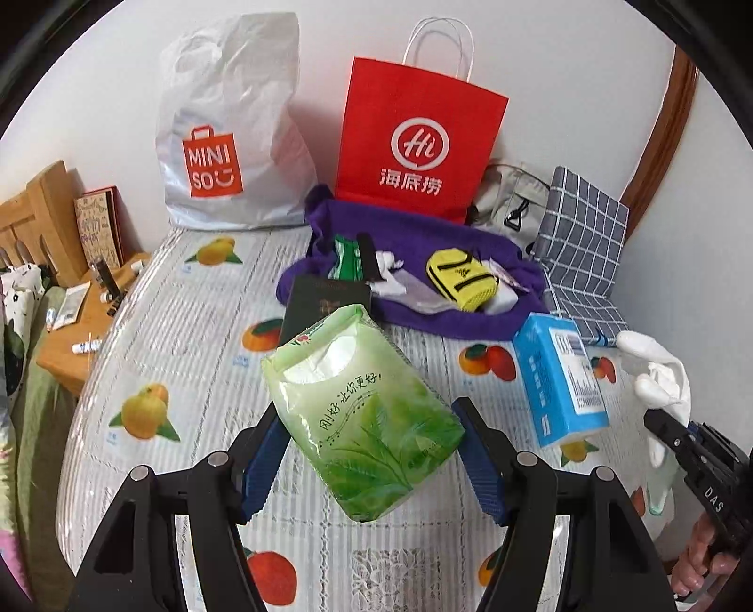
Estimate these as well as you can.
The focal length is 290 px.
Could a parallel gripper set to 9cm close around the green sachet? True or false?
true
depth check: the purple cloth vs the green sachet, which is farther
the purple cloth
